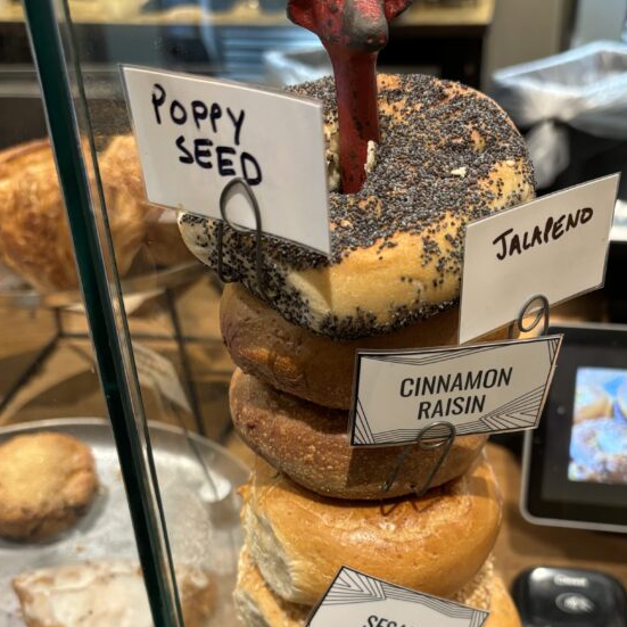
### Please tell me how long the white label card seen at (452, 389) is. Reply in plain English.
The object referred to as the white label card seen at (452, 389) is roughly 8.0 centimetres long.

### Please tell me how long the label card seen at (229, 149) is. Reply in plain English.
The object referred to as the label card seen at (229, 149) is roughly 8.4 centimetres long.

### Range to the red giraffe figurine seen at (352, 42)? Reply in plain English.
The red giraffe figurine seen at (352, 42) appears at a camera distance of 43.8 centimetres.

